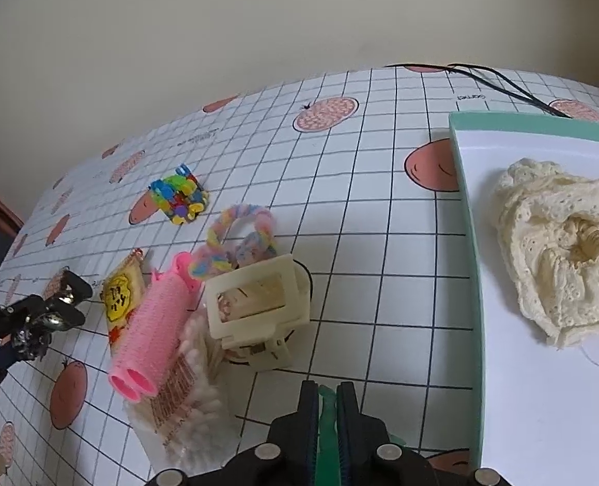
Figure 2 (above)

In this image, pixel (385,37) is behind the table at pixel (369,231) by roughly 177 mm.
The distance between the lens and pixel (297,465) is 65 mm.
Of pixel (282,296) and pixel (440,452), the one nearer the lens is pixel (440,452).
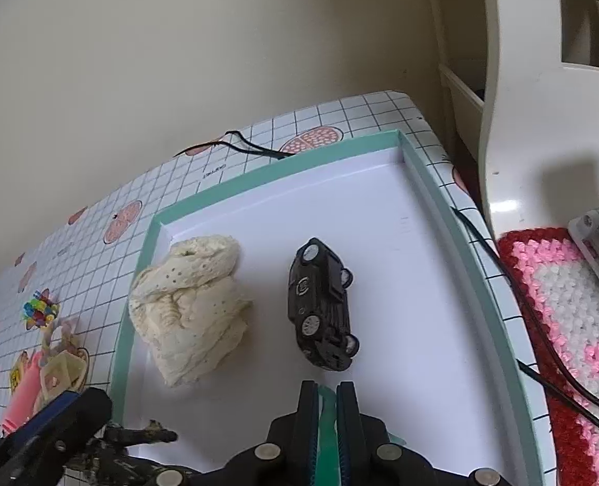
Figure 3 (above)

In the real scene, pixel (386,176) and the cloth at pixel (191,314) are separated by 176 mm, point to point.
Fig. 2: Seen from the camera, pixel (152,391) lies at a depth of 118 mm.
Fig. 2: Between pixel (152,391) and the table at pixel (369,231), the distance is 147 mm.
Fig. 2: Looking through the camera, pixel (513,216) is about 115 mm away.
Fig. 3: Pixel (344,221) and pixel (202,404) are 156 mm apart.
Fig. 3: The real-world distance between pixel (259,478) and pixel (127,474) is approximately 74 mm.
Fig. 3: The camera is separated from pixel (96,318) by 273 mm.
